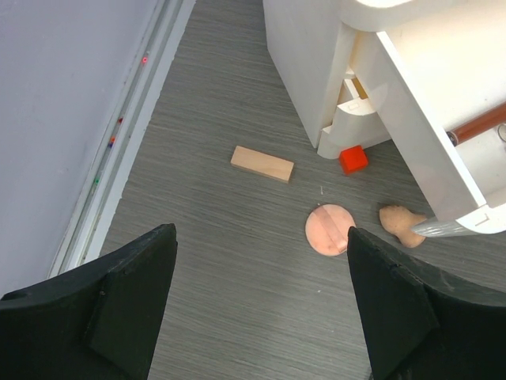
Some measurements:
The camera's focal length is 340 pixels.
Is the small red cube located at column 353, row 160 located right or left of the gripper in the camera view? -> right
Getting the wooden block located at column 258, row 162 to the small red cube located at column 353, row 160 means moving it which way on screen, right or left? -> right
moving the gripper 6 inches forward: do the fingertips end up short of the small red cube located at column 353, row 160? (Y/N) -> Y
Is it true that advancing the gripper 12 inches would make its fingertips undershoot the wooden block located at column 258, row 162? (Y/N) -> N
